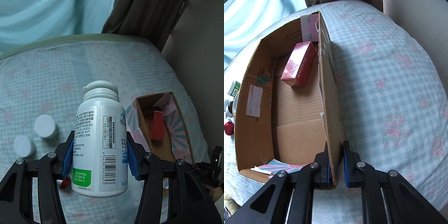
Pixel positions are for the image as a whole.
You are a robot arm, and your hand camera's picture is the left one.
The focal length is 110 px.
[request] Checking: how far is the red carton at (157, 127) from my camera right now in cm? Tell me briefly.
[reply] The depth of the red carton at (157, 127) is 37.3 centimetres.
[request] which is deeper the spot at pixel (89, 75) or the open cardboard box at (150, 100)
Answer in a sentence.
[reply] Out of the spot at pixel (89, 75) and the open cardboard box at (150, 100), the one further from the camera is the spot at pixel (89, 75).
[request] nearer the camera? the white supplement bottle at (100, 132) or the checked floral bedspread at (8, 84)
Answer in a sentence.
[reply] Comparing the white supplement bottle at (100, 132) with the checked floral bedspread at (8, 84), the nearer to the camera is the white supplement bottle.
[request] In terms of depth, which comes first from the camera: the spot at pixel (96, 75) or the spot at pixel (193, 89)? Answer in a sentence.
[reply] Looking at the spot at pixel (96, 75) and the spot at pixel (193, 89), the camera sits closer to the spot at pixel (96, 75).
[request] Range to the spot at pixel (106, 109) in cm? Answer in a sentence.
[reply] The spot at pixel (106, 109) is at a depth of 9.2 centimetres.
